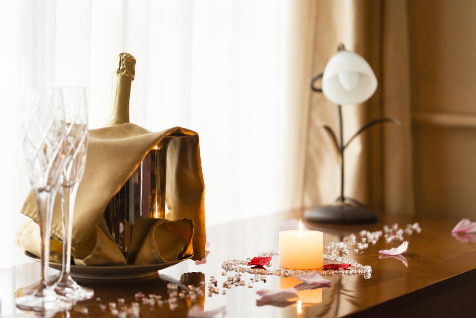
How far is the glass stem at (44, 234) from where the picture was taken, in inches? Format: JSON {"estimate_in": 35.6}
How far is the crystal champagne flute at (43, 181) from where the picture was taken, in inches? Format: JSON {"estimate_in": 35.5}
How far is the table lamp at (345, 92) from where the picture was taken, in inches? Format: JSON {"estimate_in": 70.4}
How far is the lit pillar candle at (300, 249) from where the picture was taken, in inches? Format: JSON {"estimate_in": 43.9}
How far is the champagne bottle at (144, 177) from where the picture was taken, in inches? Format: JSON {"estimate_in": 40.9}
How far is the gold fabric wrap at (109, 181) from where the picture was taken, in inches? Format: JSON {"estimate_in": 39.0}
